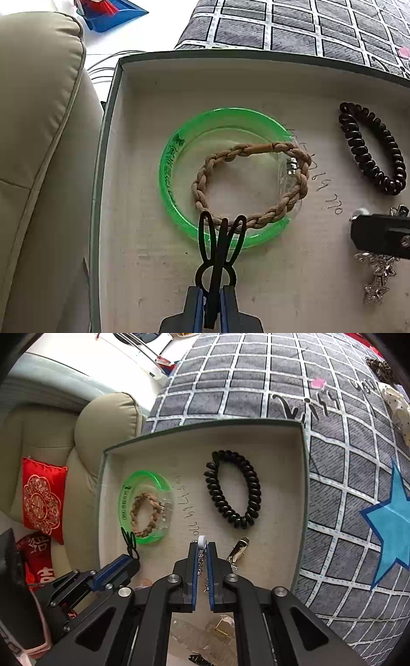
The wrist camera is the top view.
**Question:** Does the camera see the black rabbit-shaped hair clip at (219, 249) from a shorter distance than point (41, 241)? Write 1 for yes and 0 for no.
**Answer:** 1

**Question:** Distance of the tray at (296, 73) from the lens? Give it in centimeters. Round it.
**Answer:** The camera is 15 cm from the tray at (296, 73).

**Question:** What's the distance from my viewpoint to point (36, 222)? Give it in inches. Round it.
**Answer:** Estimated at 14 in.

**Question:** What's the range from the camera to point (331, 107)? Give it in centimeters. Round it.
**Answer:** Close to 16 cm.

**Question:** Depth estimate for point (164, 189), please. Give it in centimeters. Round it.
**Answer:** About 13 cm.

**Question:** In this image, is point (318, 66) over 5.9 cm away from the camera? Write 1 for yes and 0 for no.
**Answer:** 1

